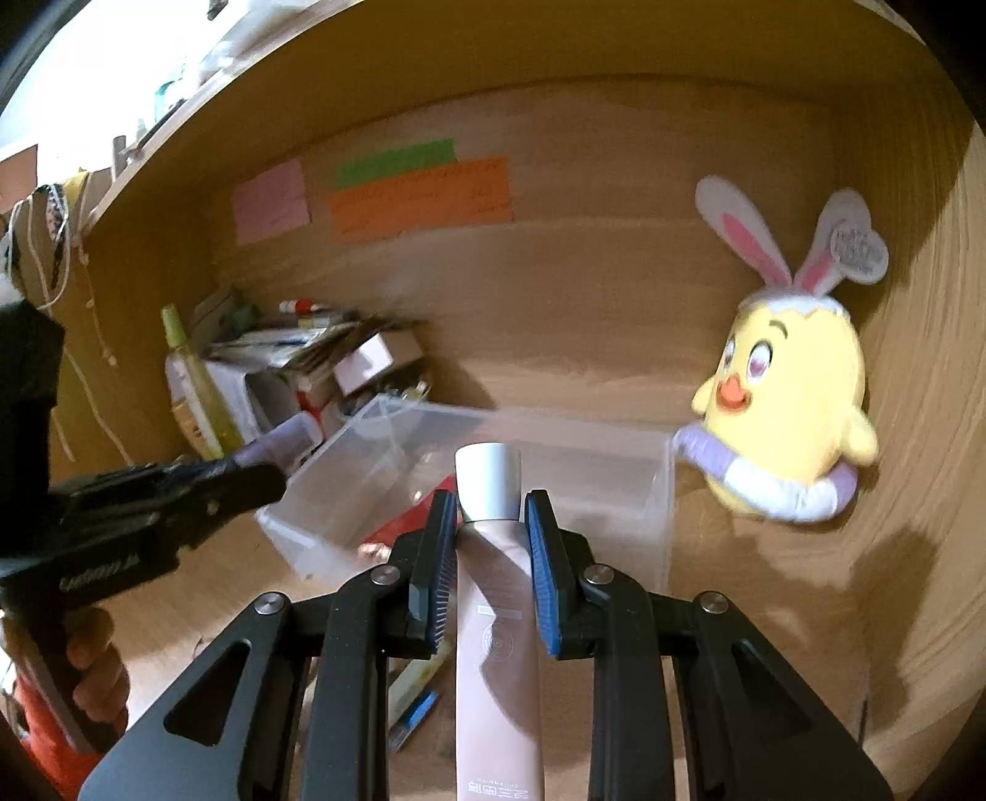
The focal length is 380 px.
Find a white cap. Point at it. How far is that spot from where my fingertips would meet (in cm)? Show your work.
Where the fingertips would meet: at (490, 512), depth ≈ 12.9 cm
White cap: at (487, 468), depth ≈ 11.8 cm
Forward = object depth - fingertip depth = 11.8 - 12.9 = -1.1 cm
Right of the fingertips ≈ -0.1 cm
Down from the fingertips ≈ -1.7 cm
Total distance = sqrt(forward^2 + right^2 + down^2) = sqrt((-1.1)^2 + (-0.1)^2 + (-1.7)^2) = 2.0 cm
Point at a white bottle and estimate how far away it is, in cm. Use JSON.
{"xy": [498, 694], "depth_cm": 8.8}
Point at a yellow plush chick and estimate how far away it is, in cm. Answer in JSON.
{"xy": [786, 429], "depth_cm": 19.2}
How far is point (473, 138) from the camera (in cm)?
28.6
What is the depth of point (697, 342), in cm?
32.8
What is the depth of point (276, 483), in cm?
14.8
